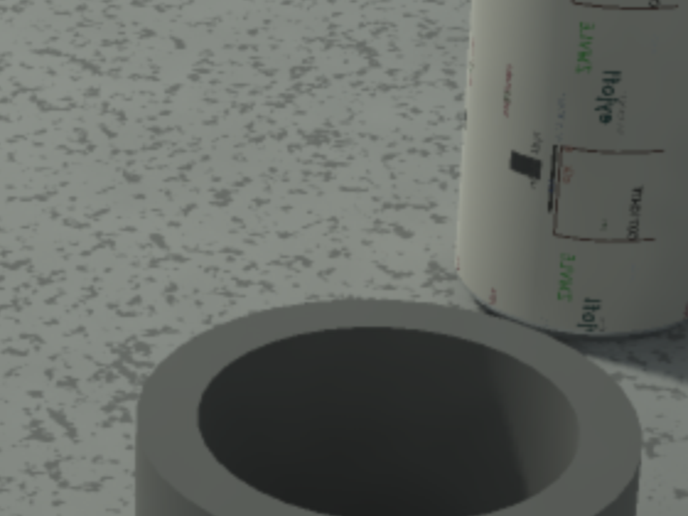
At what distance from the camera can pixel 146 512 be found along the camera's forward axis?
590mm

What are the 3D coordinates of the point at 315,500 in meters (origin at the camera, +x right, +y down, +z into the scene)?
(-0.006, 0.052, 0.651)

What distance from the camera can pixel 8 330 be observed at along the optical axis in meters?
0.72

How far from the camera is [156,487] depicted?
1.908 ft

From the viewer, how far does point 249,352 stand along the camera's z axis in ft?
2.04

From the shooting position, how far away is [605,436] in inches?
23.56

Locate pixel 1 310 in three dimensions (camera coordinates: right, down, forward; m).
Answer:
(-0.084, 0.013, 0.732)

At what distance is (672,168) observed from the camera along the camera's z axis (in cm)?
70.9

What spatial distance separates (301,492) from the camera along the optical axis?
0.65 m

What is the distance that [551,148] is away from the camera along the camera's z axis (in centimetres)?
70.6

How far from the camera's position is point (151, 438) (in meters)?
0.59
